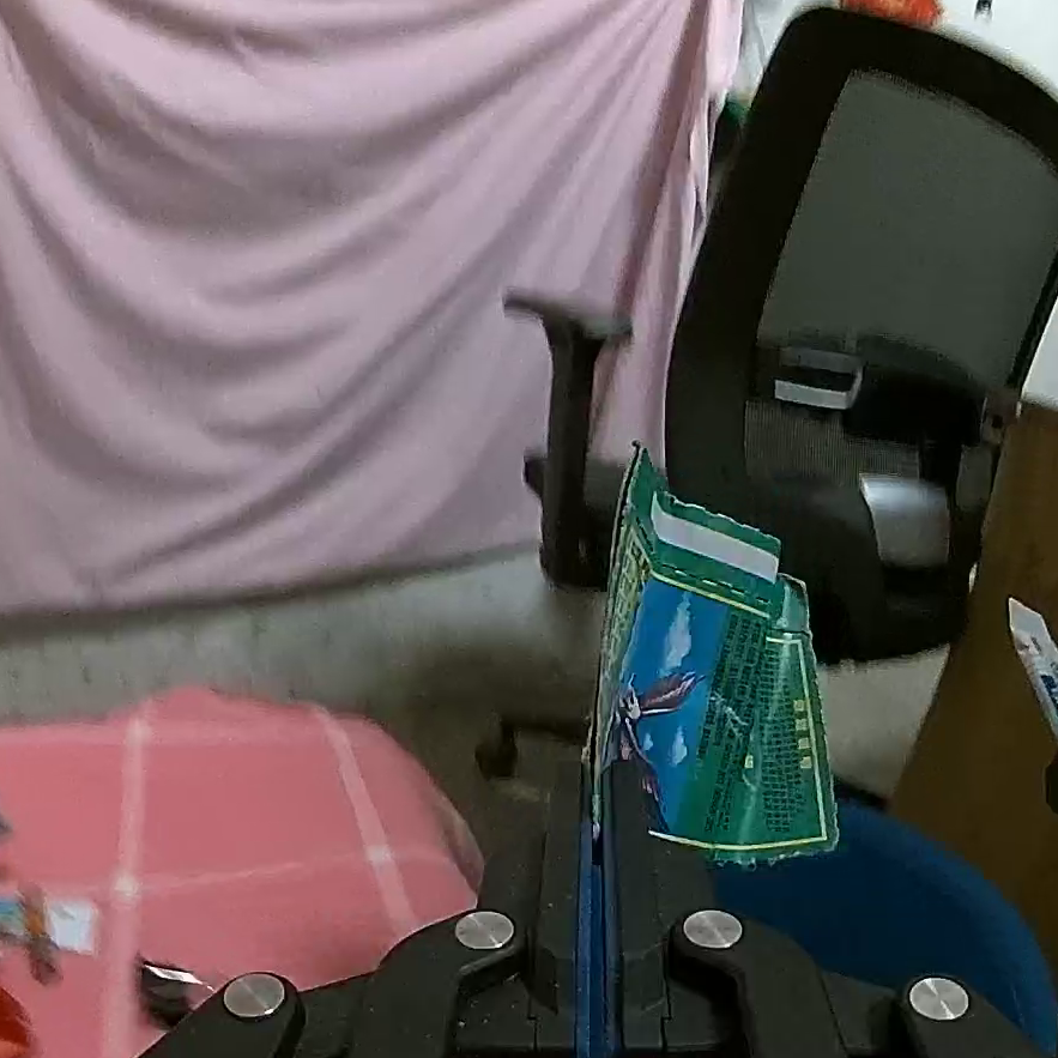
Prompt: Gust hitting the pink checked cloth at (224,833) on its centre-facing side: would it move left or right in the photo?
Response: left

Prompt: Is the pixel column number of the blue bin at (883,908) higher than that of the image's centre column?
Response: yes

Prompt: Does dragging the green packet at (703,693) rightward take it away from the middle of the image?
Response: yes

